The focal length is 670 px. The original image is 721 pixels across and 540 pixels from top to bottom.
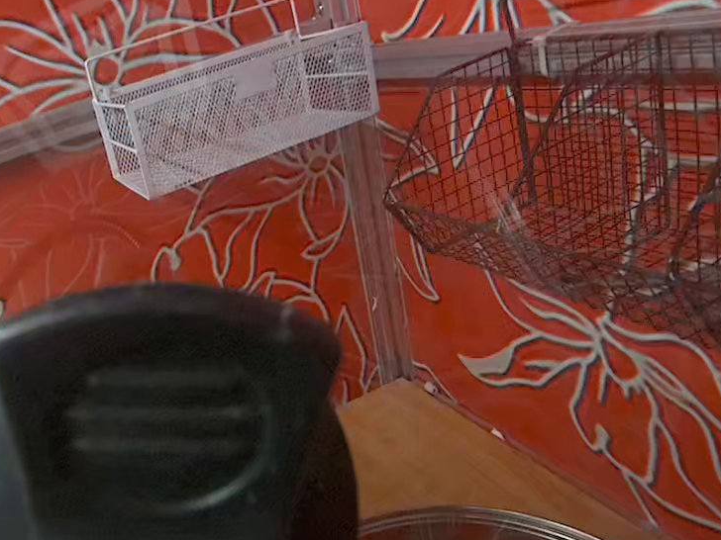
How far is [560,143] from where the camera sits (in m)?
0.623

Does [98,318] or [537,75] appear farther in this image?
[537,75]

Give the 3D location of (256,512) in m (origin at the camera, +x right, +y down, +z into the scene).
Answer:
(-0.012, 0.026, 0.076)

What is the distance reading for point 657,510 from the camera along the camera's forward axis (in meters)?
0.691

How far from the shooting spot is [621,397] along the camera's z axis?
2.251ft

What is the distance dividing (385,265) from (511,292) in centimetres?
19.3

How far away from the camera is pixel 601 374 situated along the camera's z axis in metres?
0.696

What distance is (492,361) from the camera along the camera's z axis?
32.02 inches

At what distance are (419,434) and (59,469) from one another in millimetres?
787

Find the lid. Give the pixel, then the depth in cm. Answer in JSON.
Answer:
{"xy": [156, 54], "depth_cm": 70.8}

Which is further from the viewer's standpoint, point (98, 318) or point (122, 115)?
point (122, 115)

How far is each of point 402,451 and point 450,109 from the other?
1.175 feet

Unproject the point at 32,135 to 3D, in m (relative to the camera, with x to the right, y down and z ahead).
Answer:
(-0.347, -0.136, 0.645)

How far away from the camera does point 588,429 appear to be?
2.386ft

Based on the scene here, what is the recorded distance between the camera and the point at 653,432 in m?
0.667

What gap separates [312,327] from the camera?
76 millimetres

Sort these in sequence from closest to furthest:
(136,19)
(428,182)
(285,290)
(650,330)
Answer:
(650,330), (136,19), (428,182), (285,290)

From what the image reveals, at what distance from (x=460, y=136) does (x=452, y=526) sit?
35.1 cm
